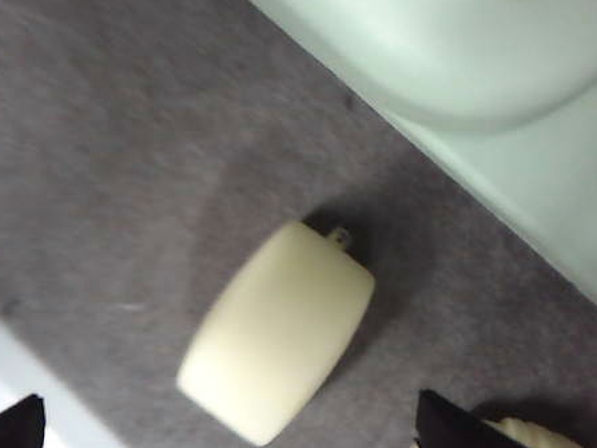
Report fingertip-to-grey cloth @ x=88, y=123 range.
Answer:
5.1 inches
